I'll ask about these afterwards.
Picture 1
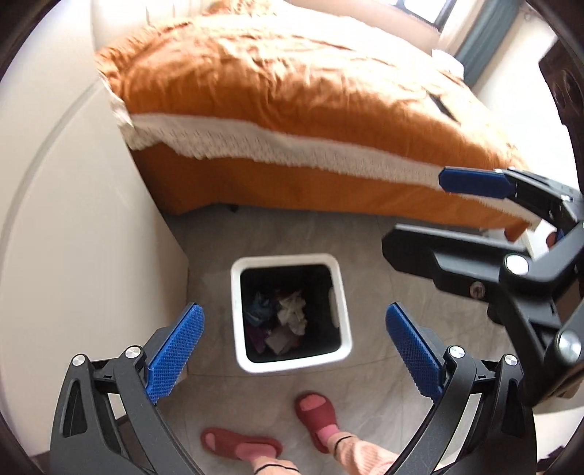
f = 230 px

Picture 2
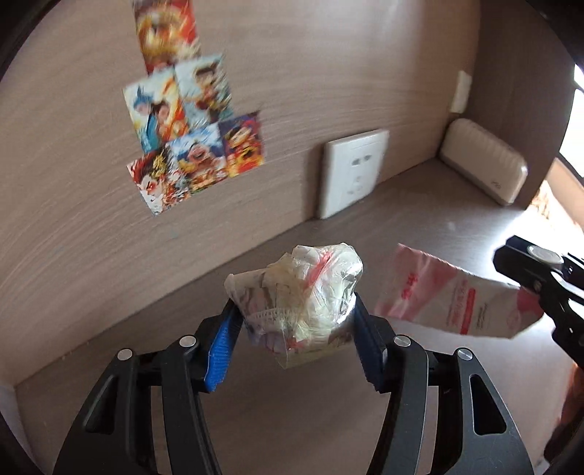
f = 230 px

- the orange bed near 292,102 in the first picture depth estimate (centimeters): 35.3
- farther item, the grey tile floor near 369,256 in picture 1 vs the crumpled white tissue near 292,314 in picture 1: grey tile floor
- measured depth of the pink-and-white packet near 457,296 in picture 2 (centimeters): 11.6
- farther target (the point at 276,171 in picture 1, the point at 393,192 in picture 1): point at 393,192 in picture 1
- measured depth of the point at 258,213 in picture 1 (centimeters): 79.4
